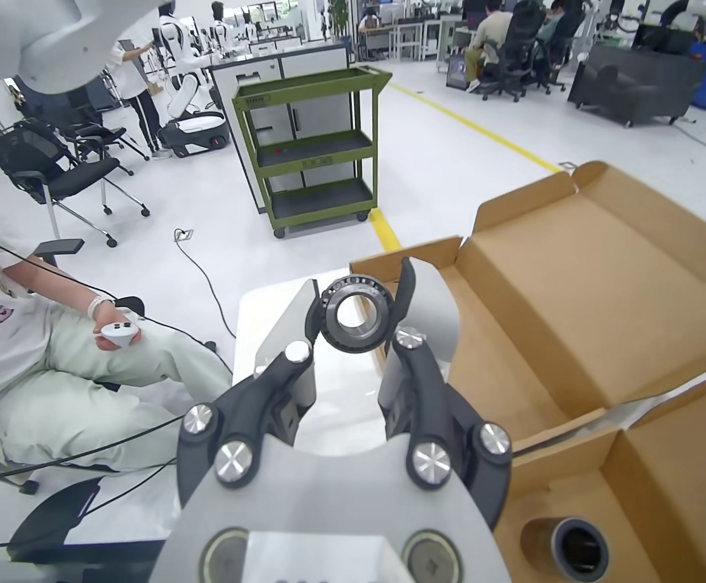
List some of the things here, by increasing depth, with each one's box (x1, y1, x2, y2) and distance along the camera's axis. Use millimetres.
- open cardboard box: [350, 162, 706, 451], 327 mm
- gray metal cabinet: [211, 43, 354, 212], 1478 mm
- green tool cart: [233, 66, 392, 238], 1596 mm
- black office chair: [38, 107, 150, 176], 2517 mm
- black office chair: [475, 0, 544, 103], 2611 mm
- black office chair: [534, 12, 585, 94], 2638 mm
- white humanoid robot: [159, 0, 229, 157], 2720 mm
- white humanoid robot: [211, 1, 234, 54], 3802 mm
- white humanoid robot: [243, 12, 258, 44], 4040 mm

